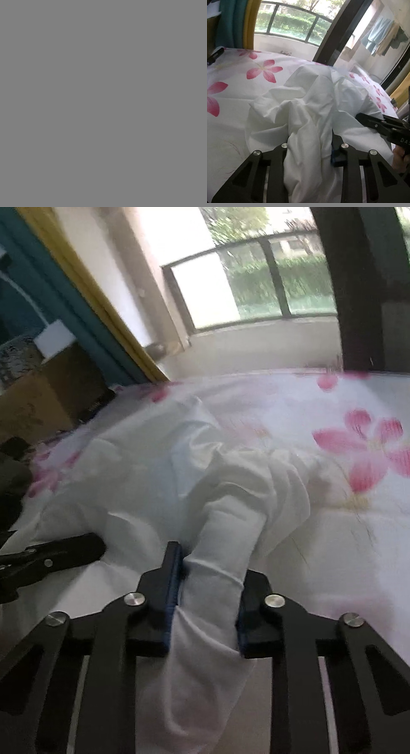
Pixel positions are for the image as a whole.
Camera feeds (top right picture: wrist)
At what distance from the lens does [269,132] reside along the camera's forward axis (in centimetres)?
10.8

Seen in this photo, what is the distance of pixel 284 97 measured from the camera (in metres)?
0.13

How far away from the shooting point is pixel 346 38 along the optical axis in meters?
0.37

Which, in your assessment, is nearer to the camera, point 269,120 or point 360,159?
point 360,159

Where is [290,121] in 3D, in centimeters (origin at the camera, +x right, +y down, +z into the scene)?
(-1.9, 2.1, 9.9)

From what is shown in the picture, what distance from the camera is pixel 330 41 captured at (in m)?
0.36

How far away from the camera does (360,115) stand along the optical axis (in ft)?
0.49

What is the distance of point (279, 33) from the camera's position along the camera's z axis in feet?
4.39

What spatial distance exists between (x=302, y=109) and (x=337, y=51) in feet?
1.44

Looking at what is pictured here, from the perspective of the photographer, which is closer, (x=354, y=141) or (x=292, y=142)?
(x=292, y=142)

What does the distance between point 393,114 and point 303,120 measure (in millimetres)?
559

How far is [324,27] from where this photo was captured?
1.43 meters

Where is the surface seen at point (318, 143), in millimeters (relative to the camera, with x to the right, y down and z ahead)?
(9, 39, 82)

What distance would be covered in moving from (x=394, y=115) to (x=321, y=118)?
21.23 inches

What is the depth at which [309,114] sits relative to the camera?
4.08 inches

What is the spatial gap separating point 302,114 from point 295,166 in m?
0.05

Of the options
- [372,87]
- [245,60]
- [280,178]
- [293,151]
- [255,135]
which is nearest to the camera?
[280,178]

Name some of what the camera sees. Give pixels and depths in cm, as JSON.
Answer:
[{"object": "large white garment", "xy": [315, 100], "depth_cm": 11.2}, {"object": "flowered bedsheet", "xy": [237, 78], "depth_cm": 16.5}, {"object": "railing", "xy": [291, 23], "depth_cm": 125.3}]
